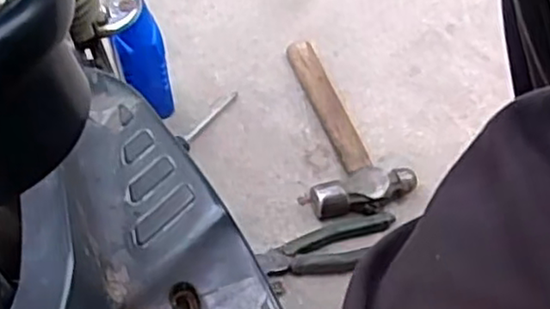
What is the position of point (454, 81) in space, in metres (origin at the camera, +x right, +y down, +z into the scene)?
(0.213, -0.087, 0.843)

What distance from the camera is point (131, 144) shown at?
36.5 cm

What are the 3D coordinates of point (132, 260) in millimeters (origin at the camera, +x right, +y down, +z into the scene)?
(-69, 51, 331)

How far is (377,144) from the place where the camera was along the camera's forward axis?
779 mm

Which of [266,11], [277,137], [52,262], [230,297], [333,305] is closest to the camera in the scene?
[52,262]

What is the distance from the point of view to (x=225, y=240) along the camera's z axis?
1.135ft

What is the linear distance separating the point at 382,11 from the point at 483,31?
0.128 m

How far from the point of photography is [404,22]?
2.973ft

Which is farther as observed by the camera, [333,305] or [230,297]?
[333,305]

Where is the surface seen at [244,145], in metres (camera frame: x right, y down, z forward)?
(-0.035, -0.011, 0.780)

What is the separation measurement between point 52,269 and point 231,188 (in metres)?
0.458

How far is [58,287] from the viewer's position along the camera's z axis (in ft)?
0.938

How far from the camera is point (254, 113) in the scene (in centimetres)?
80.9

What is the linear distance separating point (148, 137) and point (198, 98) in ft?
1.497

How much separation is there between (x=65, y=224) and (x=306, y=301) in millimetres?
409

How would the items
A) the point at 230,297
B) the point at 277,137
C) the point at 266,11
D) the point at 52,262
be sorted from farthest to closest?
the point at 266,11, the point at 277,137, the point at 230,297, the point at 52,262

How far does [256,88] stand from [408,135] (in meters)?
0.186

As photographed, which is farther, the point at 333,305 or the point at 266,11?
the point at 266,11

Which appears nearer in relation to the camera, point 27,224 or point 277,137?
point 27,224

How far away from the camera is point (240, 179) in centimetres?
75.1

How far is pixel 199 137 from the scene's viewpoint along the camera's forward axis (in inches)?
30.85

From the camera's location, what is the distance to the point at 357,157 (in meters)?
0.739
